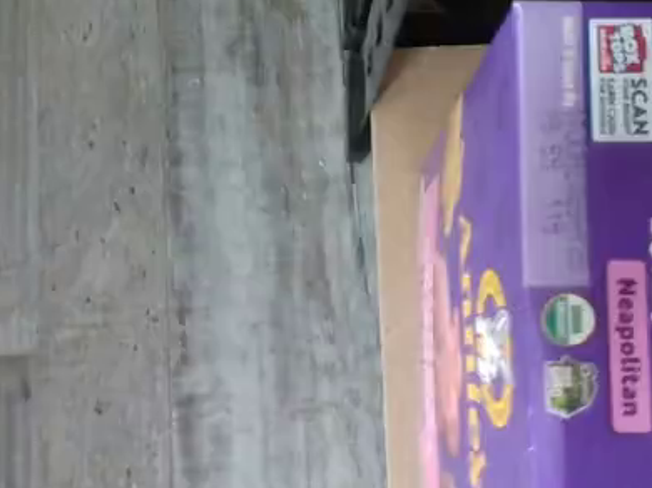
Prompt: Depth of the spot at (457, 478) from the viewer?
(A) 13.0 centimetres (B) 27.1 centimetres (C) 6.2 centimetres
Response: B

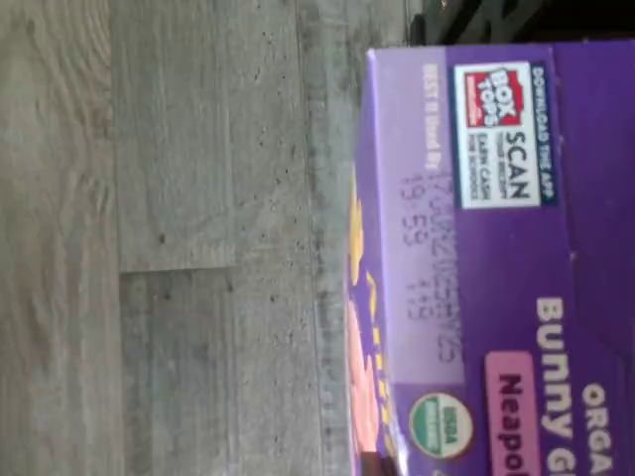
Prompt: Depth of the spot at (267, 39) from the viewer?
(A) 46.4 centimetres (B) 87.9 centimetres
Response: A

